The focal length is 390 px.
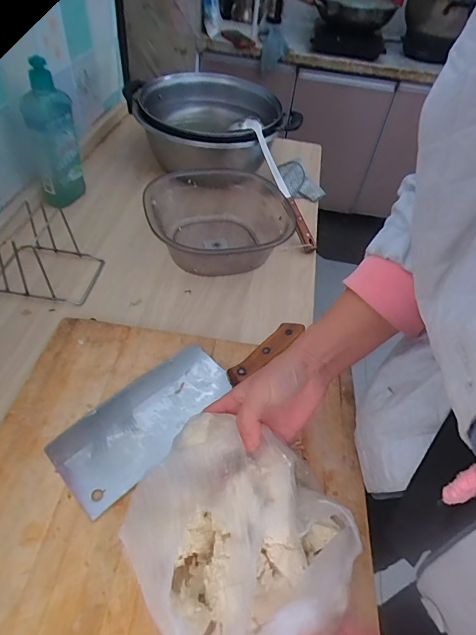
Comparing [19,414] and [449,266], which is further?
[19,414]

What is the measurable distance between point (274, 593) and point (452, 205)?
0.272m

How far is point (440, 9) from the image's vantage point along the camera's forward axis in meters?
1.368

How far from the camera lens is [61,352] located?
0.449 metres

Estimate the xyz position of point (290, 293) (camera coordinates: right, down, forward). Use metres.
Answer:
(0.079, -0.036, 0.582)

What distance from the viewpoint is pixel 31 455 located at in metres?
0.373

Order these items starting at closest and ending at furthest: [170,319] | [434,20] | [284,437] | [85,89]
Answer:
[284,437] → [170,319] → [85,89] → [434,20]

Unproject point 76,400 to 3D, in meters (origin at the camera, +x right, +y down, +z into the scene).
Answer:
(-0.171, 0.087, 0.410)

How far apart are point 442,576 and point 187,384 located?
0.899 ft

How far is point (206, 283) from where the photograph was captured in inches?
22.69

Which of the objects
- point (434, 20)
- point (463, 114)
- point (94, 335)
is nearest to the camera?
point (463, 114)

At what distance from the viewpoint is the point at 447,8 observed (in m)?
1.348

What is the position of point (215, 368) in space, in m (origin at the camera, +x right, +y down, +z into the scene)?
(-0.026, 0.058, 0.441)

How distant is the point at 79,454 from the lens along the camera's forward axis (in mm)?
372

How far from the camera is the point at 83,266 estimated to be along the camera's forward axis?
57.8cm

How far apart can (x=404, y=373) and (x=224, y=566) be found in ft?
0.723

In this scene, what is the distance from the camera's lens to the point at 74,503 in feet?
1.131

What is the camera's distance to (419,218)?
0.210 m

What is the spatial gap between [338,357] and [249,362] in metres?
0.119

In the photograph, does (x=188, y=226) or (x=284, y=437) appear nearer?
(x=284, y=437)

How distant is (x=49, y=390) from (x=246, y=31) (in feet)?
5.315

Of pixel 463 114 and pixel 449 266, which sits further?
pixel 449 266

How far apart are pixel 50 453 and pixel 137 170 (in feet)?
1.983
